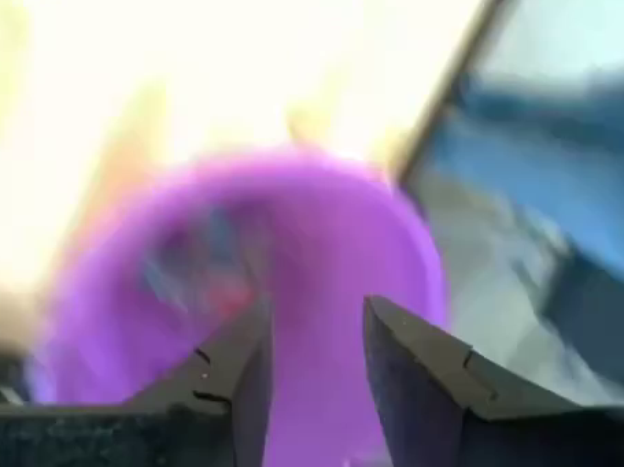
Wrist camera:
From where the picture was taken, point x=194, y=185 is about 14 cm away.
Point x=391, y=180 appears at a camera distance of 33 cm.
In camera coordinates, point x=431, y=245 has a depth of 19 cm.
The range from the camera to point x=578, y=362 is 118 cm.
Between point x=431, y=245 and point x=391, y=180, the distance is 15 cm.
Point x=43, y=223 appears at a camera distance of 24 cm.
